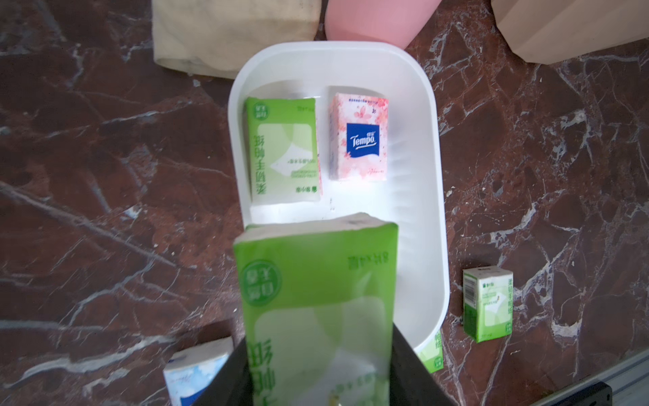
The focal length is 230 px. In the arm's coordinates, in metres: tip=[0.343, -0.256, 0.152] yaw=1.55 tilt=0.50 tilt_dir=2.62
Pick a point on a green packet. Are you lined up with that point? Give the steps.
Green packet: pixel (318, 269)
Going straight down, the gripper lands at: (323, 331)
Error right in the picture ≈ -0.008 m
Error up in the picture ≈ 0.033 m
Picture right, in the arm's axes = (cos(yaw), sin(yaw)) = (cos(1.55), sin(1.55)) = (0.021, 1.000)
Picture up, in the arm's axes = (-sin(yaw), cos(yaw)) = (-1.000, 0.021)
Move = error right × picture right + error up × picture up = -0.008 × (0.021, 1.000) + 0.033 × (-1.000, 0.021) = (-0.033, -0.007) m
Goal = tip + move = (0.343, -0.256) + (-0.033, -0.007) = (0.310, -0.263) m
Length of the move = √((-0.033)² + (-0.007)²) = 0.034 m
Lined up (within 0.02 m)? 0.034 ≥ 0.02, so no
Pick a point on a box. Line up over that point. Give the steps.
Box: pixel (487, 281)
Going straight down, the gripper lands at: (323, 331)
Error right in the picture ≈ 0.227 m
Error up in the picture ≈ -0.040 m (as if seen from straight overhead; perspective puts the point's pixel above the landing spot)
Picture right, in the arm's axes = (cos(yaw), sin(yaw)) = (cos(1.55), sin(1.55)) = (0.021, 1.000)
Picture up, in the arm's axes = (-sin(yaw), cos(yaw)) = (-1.000, 0.021)
Move = error right × picture right + error up × picture up = 0.227 × (0.021, 1.000) + (-0.040) × (-1.000, 0.021) = (0.045, 0.226) m
Goal = tip + move = (0.343, -0.256) + (0.045, 0.226) = (0.388, -0.030) m
Length of the move = √(0.045² + 0.226²) = 0.230 m
Lined up before moving (within 0.02 m)? 0.230 ≥ 0.02, so no
